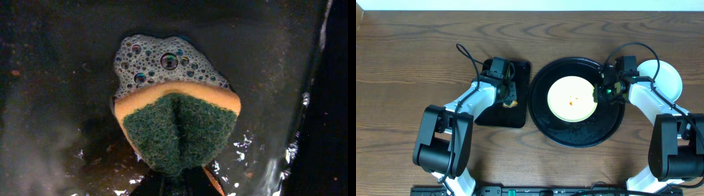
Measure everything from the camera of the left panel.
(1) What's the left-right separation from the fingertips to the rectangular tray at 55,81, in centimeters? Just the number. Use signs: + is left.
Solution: 5.3
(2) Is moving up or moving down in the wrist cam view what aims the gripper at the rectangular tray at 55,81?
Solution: up
